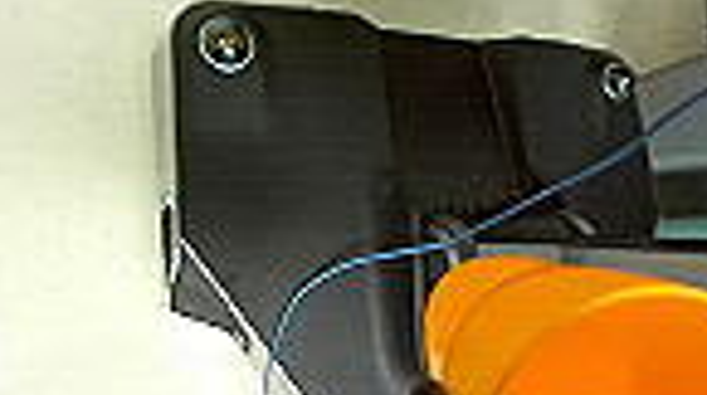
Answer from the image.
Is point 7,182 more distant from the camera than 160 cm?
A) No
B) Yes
A
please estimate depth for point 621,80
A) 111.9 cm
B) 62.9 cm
B
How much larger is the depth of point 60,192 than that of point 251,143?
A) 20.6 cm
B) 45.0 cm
A
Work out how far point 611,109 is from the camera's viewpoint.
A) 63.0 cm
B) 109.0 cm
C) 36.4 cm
A
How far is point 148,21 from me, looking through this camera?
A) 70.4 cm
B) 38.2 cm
A
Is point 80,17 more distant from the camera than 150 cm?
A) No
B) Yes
A
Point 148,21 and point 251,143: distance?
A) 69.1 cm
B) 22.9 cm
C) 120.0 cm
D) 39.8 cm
D
